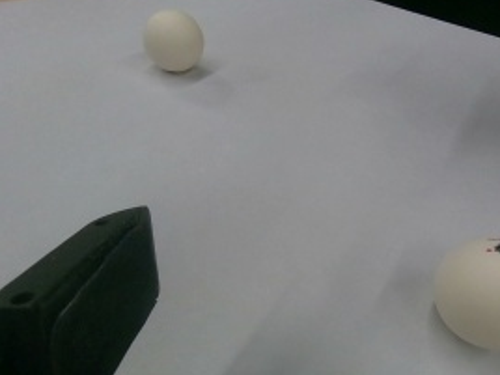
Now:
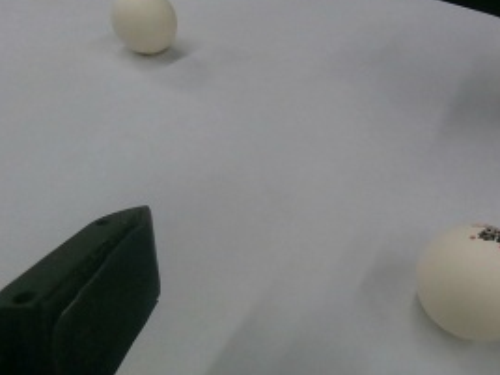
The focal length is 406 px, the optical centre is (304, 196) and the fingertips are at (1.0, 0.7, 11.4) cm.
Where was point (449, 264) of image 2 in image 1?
[466, 275]
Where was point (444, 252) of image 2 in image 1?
[461, 264]
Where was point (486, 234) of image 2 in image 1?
out of view
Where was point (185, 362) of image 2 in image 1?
[201, 364]
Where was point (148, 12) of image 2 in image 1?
[177, 34]
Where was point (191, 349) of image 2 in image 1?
[206, 352]
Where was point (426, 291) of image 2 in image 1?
[443, 302]
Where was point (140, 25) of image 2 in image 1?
[170, 45]
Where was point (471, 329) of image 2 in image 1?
[487, 338]
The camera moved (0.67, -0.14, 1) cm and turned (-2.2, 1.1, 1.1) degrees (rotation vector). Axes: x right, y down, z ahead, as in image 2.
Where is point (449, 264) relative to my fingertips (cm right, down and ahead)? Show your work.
Match in image 1: (466, 275)
Lens distortion: small
Without the rotation = (466, 275) rotated by (2.2, -1.1, -1.1) degrees = (457, 255)
Parallax in y = 255 - 264 = -9 px, too small to triangulate
Estimated depth ≈ 13.3 cm
Right of the camera = (x - centre x) · depth / focal length = (449 - 304) · 13.3 / 406 = 4.8 cm
Down from the camera = (y - centre y) · depth / focal length = (264 - 196) · 13.3 / 406 = 2.2 cm
From the fingertips = (right, down, depth) - fingertips = (4.8, 2.2, 13.3) - (1.0, 0.7, 11.4) = (3.8, 1.5, 1.9) cm
Would closing now pinch that exact spot? no
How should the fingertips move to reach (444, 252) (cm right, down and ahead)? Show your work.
Match in image 1: (461, 264)
Lens distortion: small
Without the rotation = (461, 264) rotated by (2.2, -1.1, -1.1) degrees = (452, 245)
Parallax in x = 452 - 444 = 8 px, too small to triangulate
Estimated depth ≈ 13.6 cm
Right of the camera = (x - centre x) · depth / focal length = (444 - 304) · 13.6 / 406 = 4.7 cm
Down from the camera = (y - centre y) · depth / focal length = (252 - 196) · 13.6 / 406 = 1.9 cm
From the fingertips = (right, down, depth) - fingertips = (4.7, 1.9, 13.6) - (1.0, 0.7, 11.4) = (3.7, 1.2, 2.2) cm
Would closing now pinch that exact spot? no
